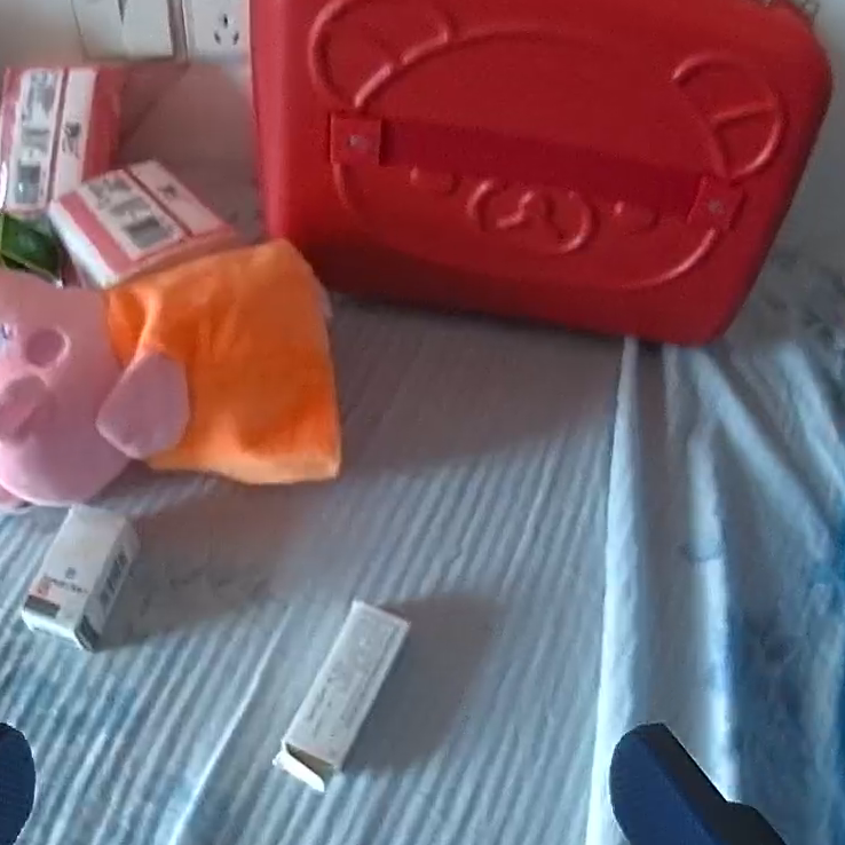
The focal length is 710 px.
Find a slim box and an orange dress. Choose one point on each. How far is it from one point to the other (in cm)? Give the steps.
Slim box: at (349, 693), depth ~ 28.5 cm
Orange dress: at (242, 368), depth ~ 29.5 cm
Difference in the image plane ~ 14.3 cm
Depth difference = 29.5 - 28.5 = 1.0 cm
Distance = sqrt(difference in the image plane**2 + depth difference**2) = sqrt(14.3**2 + 1.0**2) = 14.3 cm
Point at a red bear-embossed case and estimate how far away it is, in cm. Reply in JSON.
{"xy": [532, 120], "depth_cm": 27.7}
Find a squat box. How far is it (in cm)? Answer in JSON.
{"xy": [86, 590], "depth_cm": 29.4}
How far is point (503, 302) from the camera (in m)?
0.38
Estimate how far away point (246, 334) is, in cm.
29.6
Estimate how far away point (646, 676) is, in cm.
29.3
